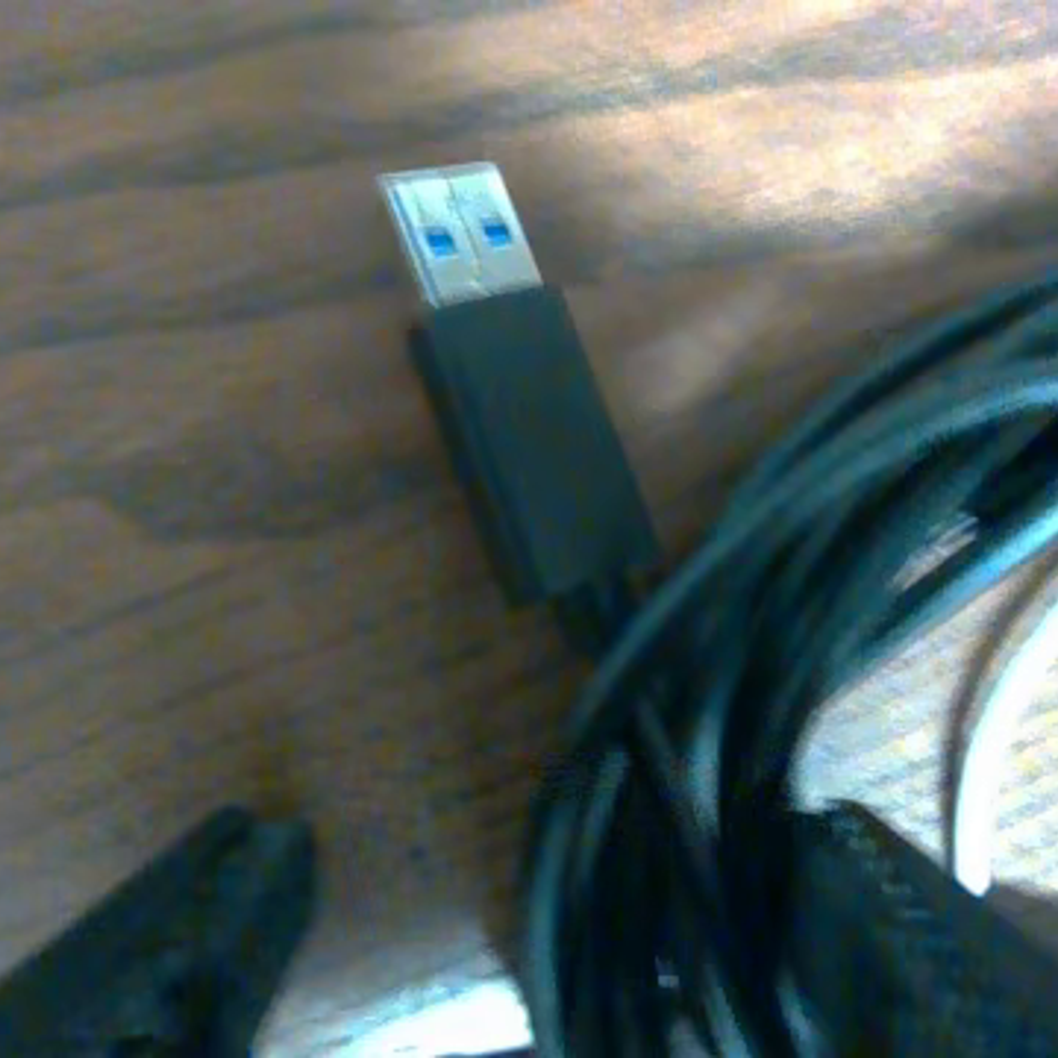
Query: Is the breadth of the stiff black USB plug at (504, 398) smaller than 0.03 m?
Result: yes
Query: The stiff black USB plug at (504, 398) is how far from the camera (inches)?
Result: roughly 3.5 in
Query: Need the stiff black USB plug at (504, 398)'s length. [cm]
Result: roughly 4.9 cm
